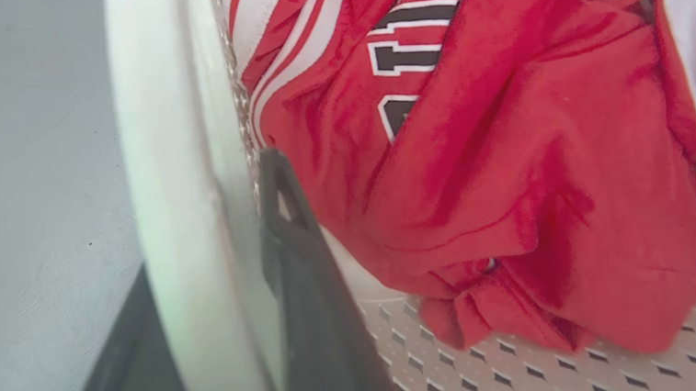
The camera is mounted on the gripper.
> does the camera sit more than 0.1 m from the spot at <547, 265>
Yes
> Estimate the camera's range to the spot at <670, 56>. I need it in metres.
0.19 m
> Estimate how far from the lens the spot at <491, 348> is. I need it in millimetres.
207 mm
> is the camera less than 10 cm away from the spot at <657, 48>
No
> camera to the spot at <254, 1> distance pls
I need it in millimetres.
191 mm
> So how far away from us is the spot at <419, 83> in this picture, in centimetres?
19 cm
